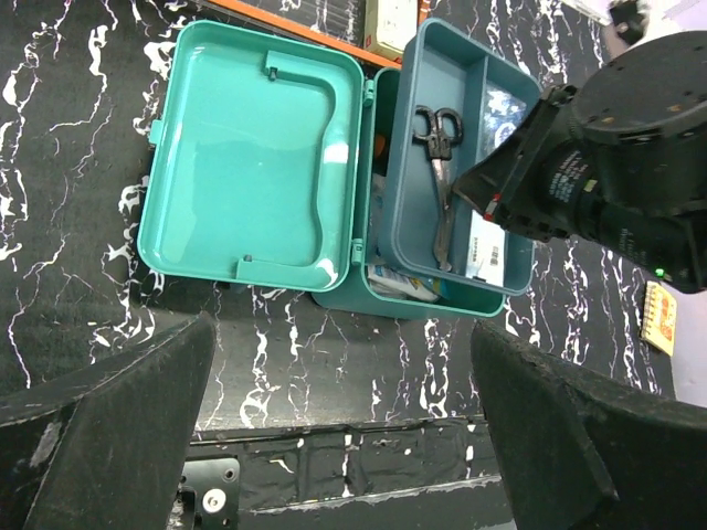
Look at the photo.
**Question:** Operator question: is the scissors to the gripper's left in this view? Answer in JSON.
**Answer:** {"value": false}

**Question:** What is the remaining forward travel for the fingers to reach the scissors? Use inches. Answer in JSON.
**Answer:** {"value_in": 9.6}

